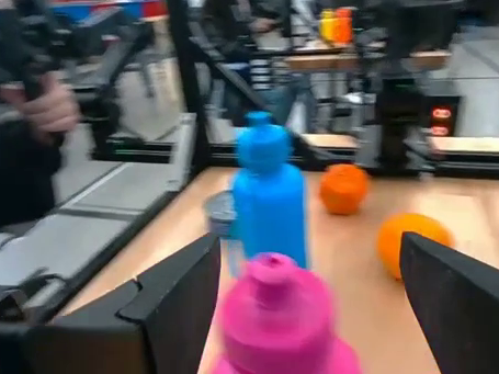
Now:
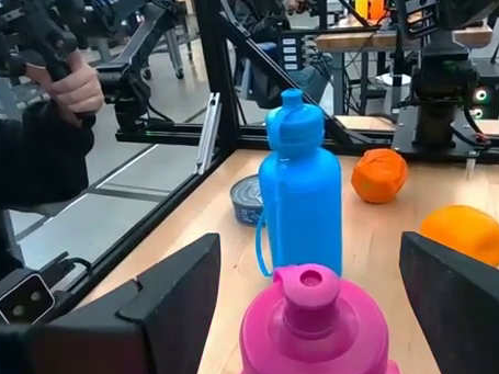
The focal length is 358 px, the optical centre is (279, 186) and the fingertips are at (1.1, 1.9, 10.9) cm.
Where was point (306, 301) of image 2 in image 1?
[268, 279]
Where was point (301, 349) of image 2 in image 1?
[266, 319]
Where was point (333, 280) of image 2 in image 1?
[291, 266]
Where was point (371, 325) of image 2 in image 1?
[318, 301]
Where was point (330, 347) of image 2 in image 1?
[289, 317]
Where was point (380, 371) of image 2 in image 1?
[327, 338]
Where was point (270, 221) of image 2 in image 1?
[243, 232]
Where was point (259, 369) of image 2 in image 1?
[235, 337]
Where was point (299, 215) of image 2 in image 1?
[270, 225]
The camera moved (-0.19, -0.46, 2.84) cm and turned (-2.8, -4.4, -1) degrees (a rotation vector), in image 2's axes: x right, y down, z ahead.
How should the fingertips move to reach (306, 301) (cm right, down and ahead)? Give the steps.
In image 1: (268, 279)
Lens distortion: small
Corrected for the turn = (268, 279) rotated by (2.8, 4.4, 1) degrees = (294, 261)
Disparity in y = 261 - 301 = -40 px
Pixels from centre = 261 - 186 = 75 px
Depth = (focal length * move down - pixels from centre * move ahead) / disparity = (358 * (-0.46) - 75 * 2.84) / (-40) = (-164.68 - 213) / (-40) = -377.68 / (-40) = 9.4 cm
Right of the camera = (x - centre x) * depth / focal length = (306 - 279) * 9.4 / 358 = 0.7 cm
Down from the camera = (y - centre y) * depth / focal length = (301 - 186) * 9.4 / 358 = 3.0 cm
From the fingertips = (right, down, depth) - fingertips = (0.7, 3.0, 9.4) - (1.1, 1.9, 10.9) = (-0.4, 1.1, -1.5) cm
Between the fingers? yes
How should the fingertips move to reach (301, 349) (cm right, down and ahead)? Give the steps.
In image 1: (266, 319)
Lens distortion: small
Corrected for the turn = (266, 319) rotated by (2.8, 4.4, 1) degrees = (291, 299)
Disparity in y = 299 - 349 = -50 px
Pixels from centre = 299 - 186 = 113 px
Depth = (focal length * move down - pixels from centre * move ahead) / disparity = (358 * (-0.46) - 113 * 2.84) / (-50) = (-164.68 - 320.92) / (-50) = -485.6 / (-50) = 9.7 cm
Right of the camera = (x - centre x) * depth / focal length = (301 - 279) * 9.7 / 358 = 0.6 cm
Down from the camera = (y - centre y) * depth / focal length = (349 - 186) * 9.7 / 358 = 4.4 cm
From the fingertips = (right, down, depth) - fingertips = (0.6, 4.4, 9.7) - (1.1, 1.9, 10.9) = (-0.5, 2.5, -1.2) cm
Between the fingers? no
